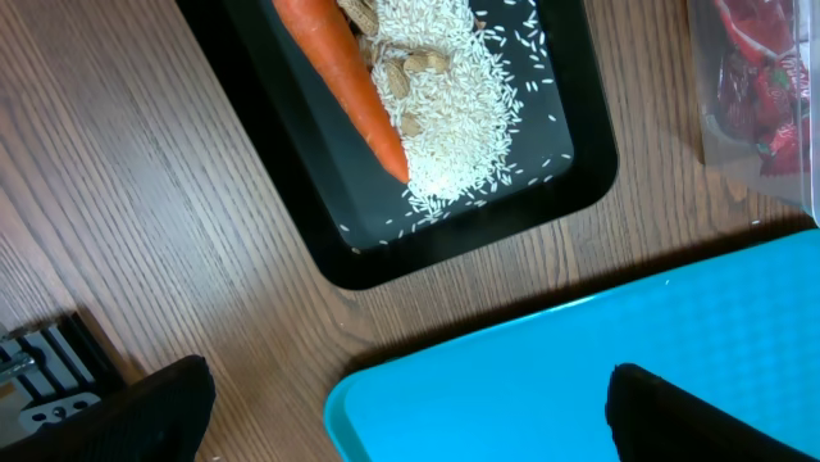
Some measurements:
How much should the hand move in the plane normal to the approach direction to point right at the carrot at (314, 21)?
5.0 centimetres to the left, 7.6 centimetres up
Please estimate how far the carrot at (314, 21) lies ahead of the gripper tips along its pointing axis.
roughly 17.1 centimetres
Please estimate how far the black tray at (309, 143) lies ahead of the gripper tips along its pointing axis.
roughly 19.3 centimetres
